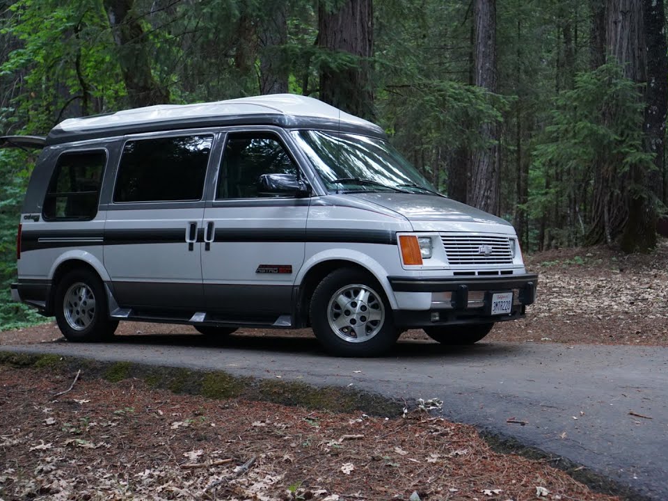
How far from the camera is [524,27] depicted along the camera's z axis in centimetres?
2843

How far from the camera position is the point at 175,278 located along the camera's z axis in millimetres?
8935

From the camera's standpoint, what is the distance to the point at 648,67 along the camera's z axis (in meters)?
16.9

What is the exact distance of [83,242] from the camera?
969 cm

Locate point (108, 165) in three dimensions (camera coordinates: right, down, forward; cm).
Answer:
(-265, -100, 968)

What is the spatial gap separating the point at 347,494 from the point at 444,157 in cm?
3089

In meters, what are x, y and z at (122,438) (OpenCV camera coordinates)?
(-1.41, 1.26, 5.51)

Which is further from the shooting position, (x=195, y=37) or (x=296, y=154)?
(x=195, y=37)

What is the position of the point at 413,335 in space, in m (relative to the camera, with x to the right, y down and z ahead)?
(1.07, 1.13, 11.05)

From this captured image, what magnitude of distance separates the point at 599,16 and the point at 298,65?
17.4 meters

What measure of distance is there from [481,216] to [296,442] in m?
3.83

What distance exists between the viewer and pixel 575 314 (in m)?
12.2

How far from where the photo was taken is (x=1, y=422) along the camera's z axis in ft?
19.5

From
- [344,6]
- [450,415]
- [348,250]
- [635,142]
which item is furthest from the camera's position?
[635,142]

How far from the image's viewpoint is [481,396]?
19.2 ft

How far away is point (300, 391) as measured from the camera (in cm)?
612

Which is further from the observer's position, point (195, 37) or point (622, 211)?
point (622, 211)

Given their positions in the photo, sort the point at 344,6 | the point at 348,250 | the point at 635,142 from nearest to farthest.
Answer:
the point at 348,250 → the point at 344,6 → the point at 635,142

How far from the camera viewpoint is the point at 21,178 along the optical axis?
23.3 meters

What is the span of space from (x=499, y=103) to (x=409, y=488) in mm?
11954

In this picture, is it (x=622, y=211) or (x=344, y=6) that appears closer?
(x=344, y=6)

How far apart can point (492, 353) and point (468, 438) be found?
3.44 metres

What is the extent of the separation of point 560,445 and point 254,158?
4862mm
